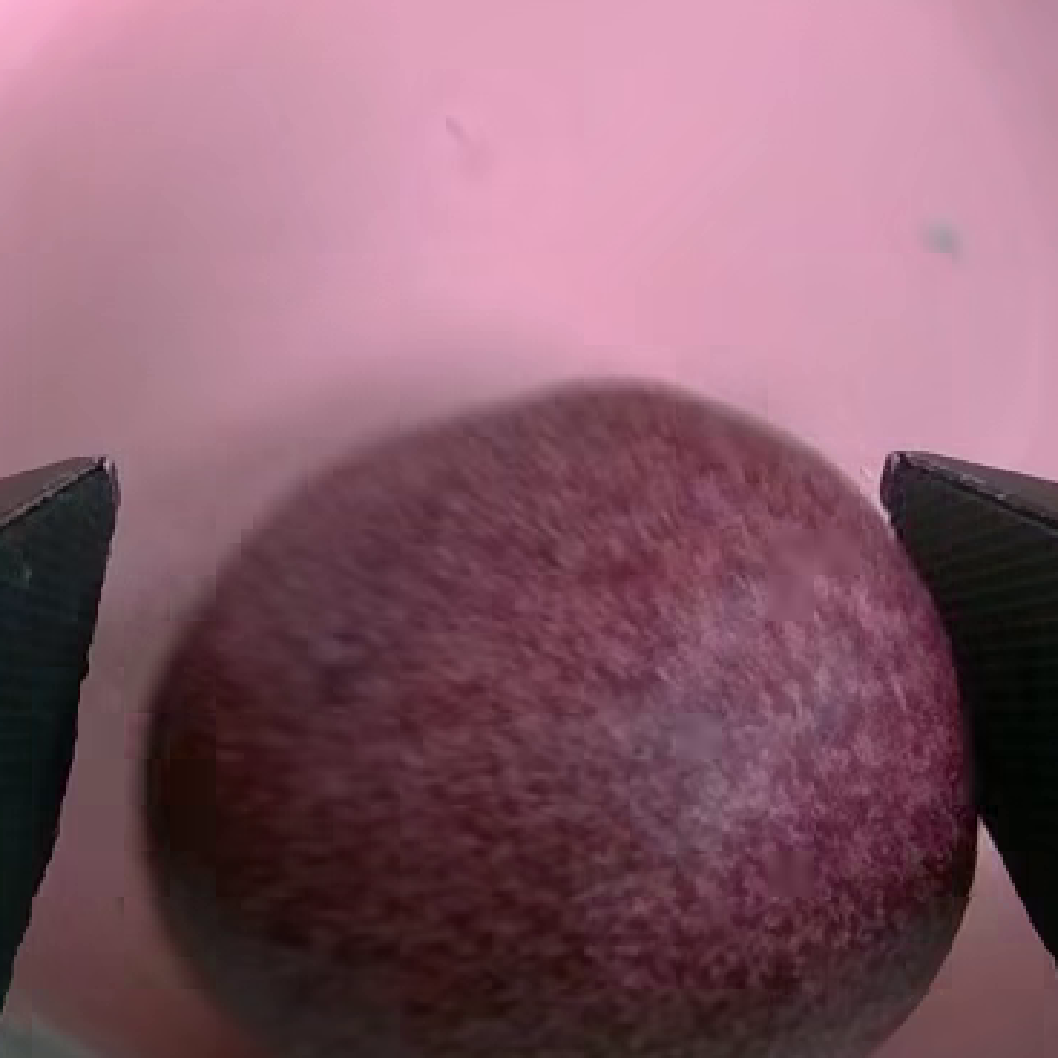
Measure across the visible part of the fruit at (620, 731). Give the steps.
Actual span ~ 5.5 cm
Endpoints: (148, 731), (964, 731)
Span in pixels = 964 - 148 = 816 px
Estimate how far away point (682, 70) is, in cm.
14.0
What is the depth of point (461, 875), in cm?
6.5
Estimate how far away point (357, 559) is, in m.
0.076
